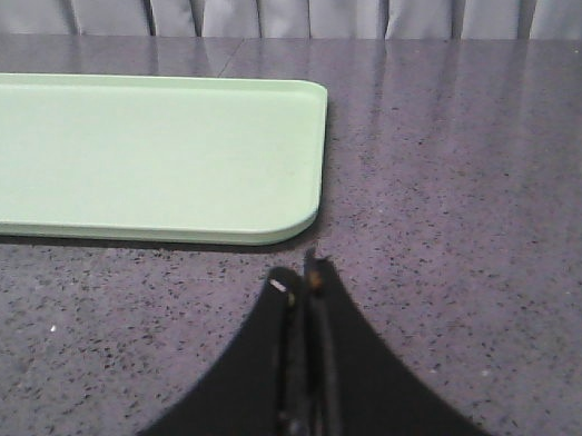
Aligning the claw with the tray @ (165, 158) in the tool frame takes 9.4cm left and 6.6cm down.
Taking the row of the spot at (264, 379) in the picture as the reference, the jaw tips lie above it.
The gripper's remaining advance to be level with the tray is 26.2cm.
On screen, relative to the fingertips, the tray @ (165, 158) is higher.
